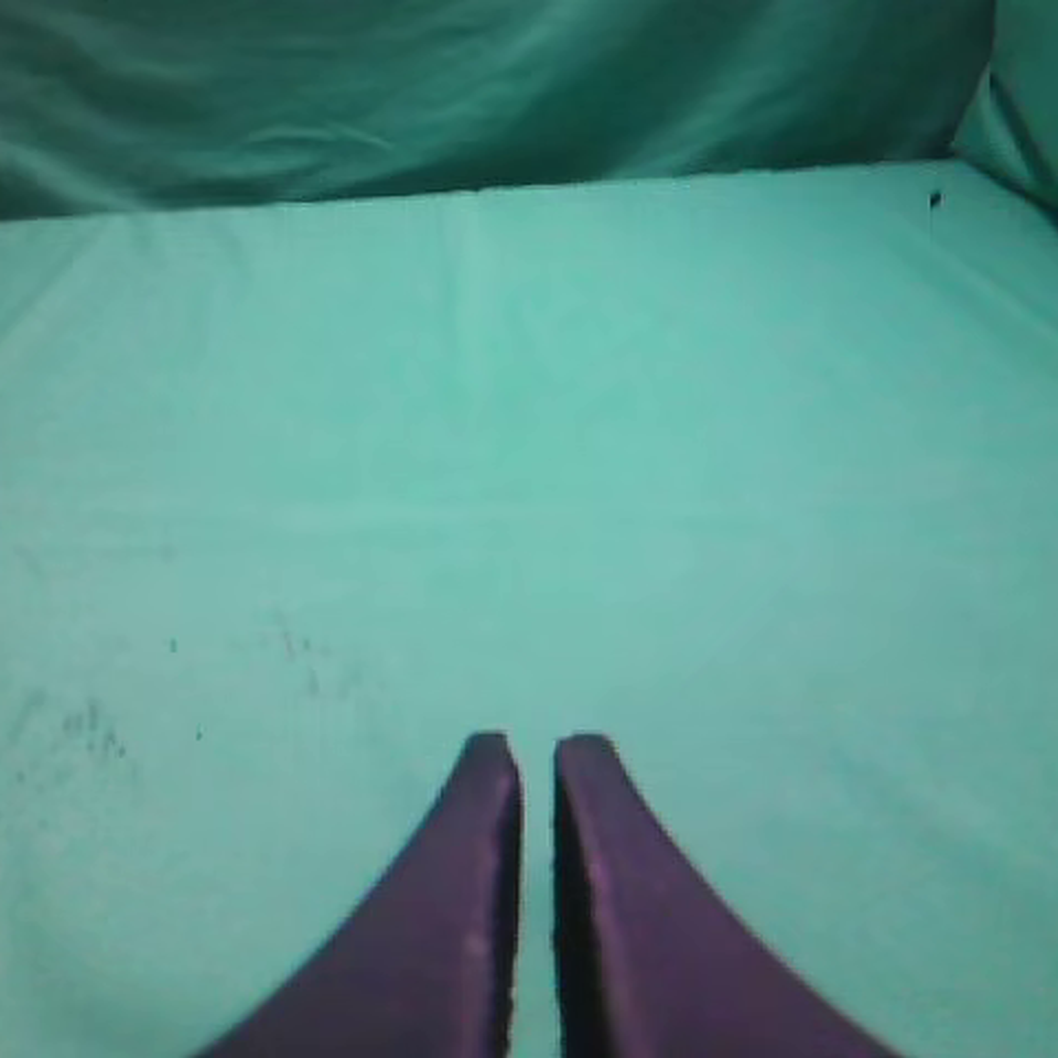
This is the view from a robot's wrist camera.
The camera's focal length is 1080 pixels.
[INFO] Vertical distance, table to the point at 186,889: 0 centimetres
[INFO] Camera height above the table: 23 centimetres
